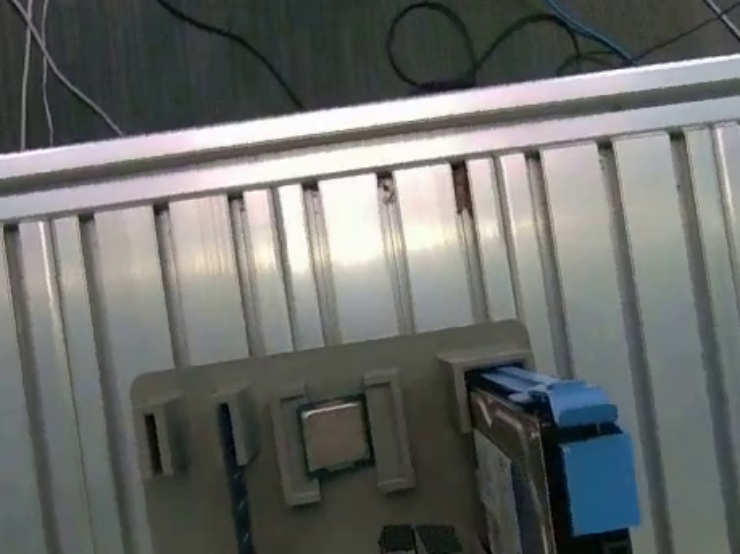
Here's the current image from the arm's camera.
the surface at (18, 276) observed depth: 34.2cm.
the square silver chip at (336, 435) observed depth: 31.5cm.
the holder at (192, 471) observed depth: 32.1cm.
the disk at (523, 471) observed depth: 20.2cm.
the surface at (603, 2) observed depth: 123.1cm.
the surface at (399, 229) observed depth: 34.7cm.
